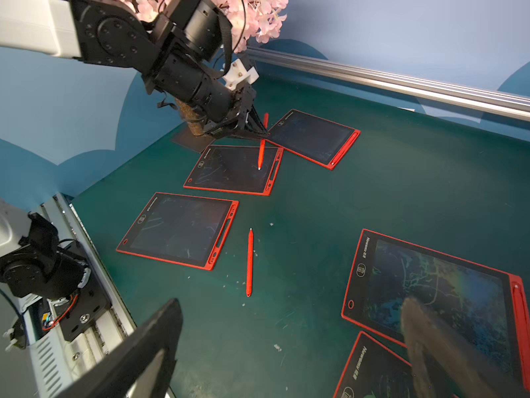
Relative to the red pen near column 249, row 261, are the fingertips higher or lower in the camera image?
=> lower
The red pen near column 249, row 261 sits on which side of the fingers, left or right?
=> left
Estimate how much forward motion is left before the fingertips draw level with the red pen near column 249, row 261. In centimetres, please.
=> 24.0 centimetres
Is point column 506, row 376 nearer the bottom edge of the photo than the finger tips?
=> yes
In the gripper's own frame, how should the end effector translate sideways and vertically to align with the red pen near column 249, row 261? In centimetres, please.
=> left: 6.9 centimetres, then down: 20.5 centimetres
